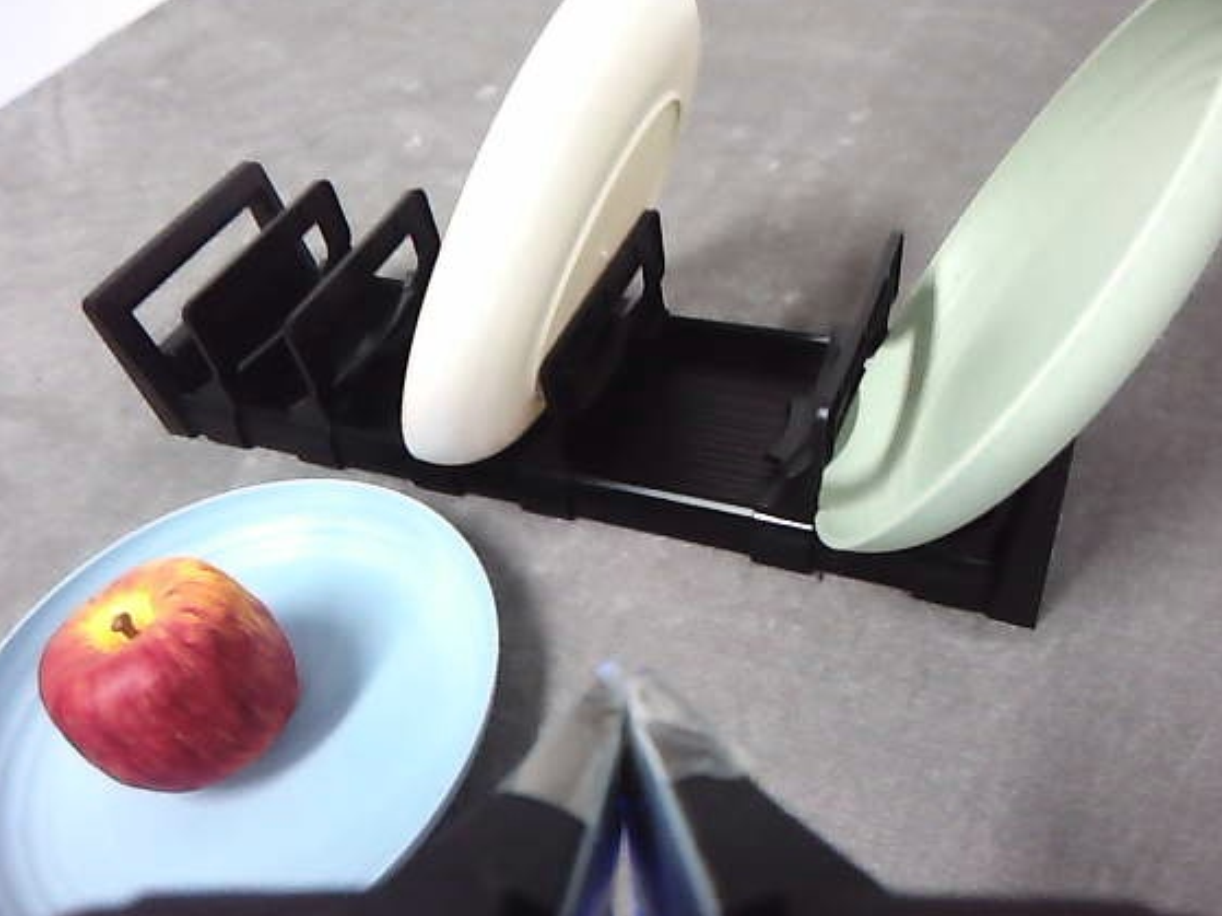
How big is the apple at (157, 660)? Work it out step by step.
Real size ≈ 7.5 cm
Endpoints: (98, 589), (244, 766)
Size in the image = √((244 − 98)² + (766 − 589)²) = 229 px
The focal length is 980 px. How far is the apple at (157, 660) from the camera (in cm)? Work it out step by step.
Distance from the camera = focal length × real size / size in the image = 980 × 7.5 / 229 = 32.1 cm
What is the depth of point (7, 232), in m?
0.646
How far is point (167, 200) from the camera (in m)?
0.640
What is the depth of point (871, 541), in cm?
28.0
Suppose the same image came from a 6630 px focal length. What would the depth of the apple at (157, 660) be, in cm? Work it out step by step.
Distance from the camera = focal length × real size / size in the image = 6630 × 7.5 / 229 = 217.1 cm
